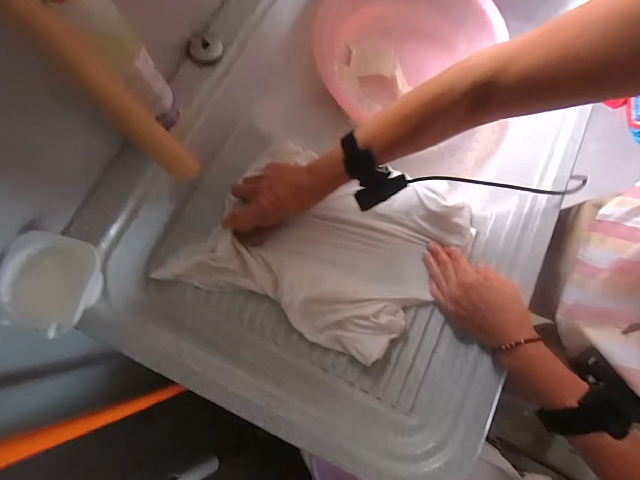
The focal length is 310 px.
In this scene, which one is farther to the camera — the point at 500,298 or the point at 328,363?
the point at 328,363

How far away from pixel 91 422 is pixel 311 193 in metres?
0.413

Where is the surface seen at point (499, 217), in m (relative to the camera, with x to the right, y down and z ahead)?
(0.256, -0.033, 0.448)

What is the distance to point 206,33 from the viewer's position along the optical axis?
0.445 meters

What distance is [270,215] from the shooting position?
1.384ft

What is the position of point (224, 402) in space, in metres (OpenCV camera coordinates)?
(-0.107, 0.181, 0.350)

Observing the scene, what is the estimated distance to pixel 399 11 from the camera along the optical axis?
0.643 meters

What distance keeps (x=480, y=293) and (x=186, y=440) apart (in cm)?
76.7

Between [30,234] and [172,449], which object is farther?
[172,449]

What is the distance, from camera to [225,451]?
2.564 feet

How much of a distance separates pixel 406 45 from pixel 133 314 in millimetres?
719

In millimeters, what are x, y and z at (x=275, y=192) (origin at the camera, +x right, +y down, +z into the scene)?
(-59, -62, 411)

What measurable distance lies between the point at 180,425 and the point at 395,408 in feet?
2.121

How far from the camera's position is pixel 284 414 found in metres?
0.352

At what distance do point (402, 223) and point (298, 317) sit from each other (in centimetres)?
19.9

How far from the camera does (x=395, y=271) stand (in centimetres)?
43.7

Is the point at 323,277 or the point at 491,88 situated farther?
the point at 323,277

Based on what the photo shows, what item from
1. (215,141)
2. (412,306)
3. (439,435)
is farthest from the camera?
(215,141)

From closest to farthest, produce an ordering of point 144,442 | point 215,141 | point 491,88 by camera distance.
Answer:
point 491,88 → point 215,141 → point 144,442

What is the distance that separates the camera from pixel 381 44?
66.0cm

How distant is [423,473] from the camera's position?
34.1 cm

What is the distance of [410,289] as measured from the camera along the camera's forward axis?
426 millimetres

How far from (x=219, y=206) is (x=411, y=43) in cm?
54.2
